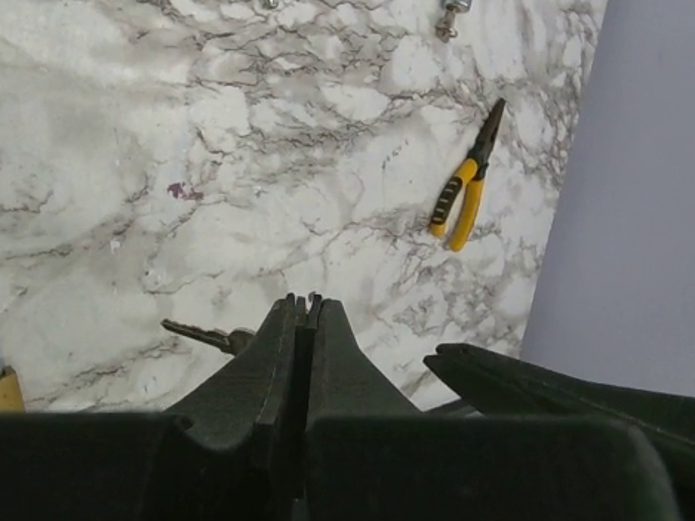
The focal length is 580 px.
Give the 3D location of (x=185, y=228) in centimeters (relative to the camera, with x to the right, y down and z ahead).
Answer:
(-9.6, -1.9, 34.4)

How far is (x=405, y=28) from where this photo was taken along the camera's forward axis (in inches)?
17.65

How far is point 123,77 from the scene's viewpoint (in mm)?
290

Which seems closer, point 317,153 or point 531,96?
point 317,153

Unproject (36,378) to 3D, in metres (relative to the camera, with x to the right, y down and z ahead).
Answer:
(-0.161, 0.061, 0.299)

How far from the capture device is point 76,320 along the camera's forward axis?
0.307m

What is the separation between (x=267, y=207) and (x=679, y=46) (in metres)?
0.612

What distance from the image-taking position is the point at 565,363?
0.800 meters

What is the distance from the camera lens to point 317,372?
0.093m

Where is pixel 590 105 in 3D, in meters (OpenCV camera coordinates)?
(0.328, -0.209, 0.778)

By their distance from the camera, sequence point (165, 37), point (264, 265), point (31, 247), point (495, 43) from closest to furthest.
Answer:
point (31, 247) → point (165, 37) → point (264, 265) → point (495, 43)

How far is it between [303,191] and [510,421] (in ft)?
1.258

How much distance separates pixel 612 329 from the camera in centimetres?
76.1

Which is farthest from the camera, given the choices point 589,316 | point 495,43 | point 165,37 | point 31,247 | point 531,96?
point 589,316

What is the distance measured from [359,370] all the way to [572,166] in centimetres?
77.6

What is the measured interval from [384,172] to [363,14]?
0.126 meters

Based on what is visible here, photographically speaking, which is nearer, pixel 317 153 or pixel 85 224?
pixel 85 224

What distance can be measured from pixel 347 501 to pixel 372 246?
46.0 cm

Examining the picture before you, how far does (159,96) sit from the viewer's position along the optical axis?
0.308 metres

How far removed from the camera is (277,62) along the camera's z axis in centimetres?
36.2

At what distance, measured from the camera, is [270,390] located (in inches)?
3.40

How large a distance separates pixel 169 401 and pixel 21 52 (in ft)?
0.725

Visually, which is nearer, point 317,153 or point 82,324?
point 82,324
